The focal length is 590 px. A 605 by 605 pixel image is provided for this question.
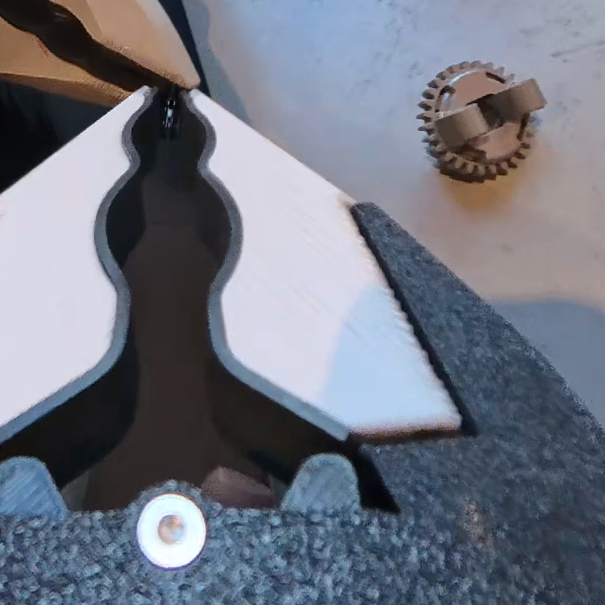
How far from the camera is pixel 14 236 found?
8.3cm

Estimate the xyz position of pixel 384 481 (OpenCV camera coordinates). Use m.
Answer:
(0.007, 0.017, 0.069)

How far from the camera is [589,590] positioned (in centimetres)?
6.6

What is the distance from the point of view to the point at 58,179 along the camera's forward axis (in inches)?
3.70

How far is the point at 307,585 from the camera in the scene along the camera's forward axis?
0.056 meters

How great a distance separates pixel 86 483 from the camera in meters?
0.261

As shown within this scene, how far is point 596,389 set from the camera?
14.9cm

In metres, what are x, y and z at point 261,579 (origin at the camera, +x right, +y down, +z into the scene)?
(-0.004, 0.022, 0.056)

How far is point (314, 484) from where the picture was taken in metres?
0.066

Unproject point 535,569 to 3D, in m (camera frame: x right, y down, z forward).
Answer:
(0.019, 0.022, 0.066)

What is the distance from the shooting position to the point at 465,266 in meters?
0.161

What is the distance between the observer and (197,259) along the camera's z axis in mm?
231
